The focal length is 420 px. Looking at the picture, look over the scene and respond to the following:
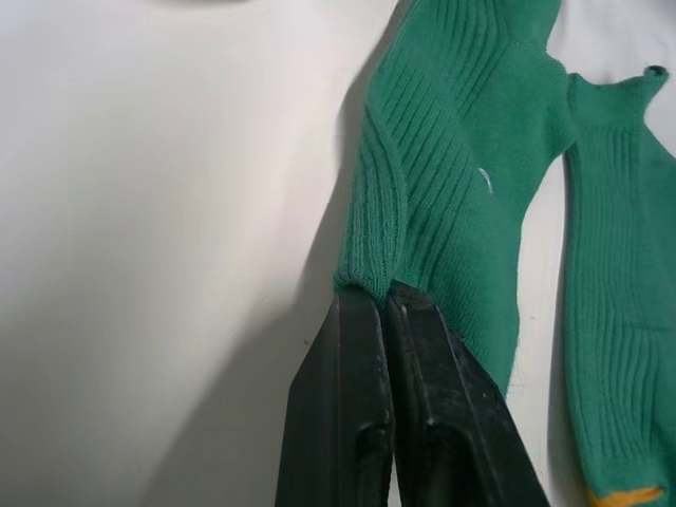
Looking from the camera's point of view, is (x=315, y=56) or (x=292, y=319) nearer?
(x=292, y=319)

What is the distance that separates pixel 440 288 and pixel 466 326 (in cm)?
1.2

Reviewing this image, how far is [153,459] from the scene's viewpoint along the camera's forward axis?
81 mm

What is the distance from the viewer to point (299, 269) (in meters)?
0.104

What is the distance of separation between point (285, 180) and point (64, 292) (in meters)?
0.056

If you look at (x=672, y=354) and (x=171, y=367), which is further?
(x=672, y=354)

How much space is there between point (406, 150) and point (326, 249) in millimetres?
36

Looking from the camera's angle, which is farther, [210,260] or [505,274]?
[505,274]

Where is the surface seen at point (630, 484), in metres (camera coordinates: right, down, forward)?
(0.089, 0.071, 0.125)

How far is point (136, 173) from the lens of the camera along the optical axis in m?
0.096

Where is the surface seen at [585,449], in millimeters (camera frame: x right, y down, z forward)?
(77, 61, 126)

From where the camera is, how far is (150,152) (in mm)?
99

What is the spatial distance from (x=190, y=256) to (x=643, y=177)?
0.634 feet

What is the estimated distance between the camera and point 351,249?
9.8 cm

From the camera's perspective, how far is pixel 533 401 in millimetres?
132

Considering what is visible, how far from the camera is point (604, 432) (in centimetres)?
12.8

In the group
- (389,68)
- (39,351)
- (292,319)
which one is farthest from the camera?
(389,68)

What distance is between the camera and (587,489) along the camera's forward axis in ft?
0.419

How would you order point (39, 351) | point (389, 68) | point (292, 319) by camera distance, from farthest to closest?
point (389, 68), point (292, 319), point (39, 351)

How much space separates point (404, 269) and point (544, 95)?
101 mm

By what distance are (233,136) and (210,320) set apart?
0.048 meters

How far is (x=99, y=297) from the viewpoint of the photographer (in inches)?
3.36

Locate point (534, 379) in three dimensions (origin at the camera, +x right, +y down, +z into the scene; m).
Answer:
(0.065, 0.042, 0.135)
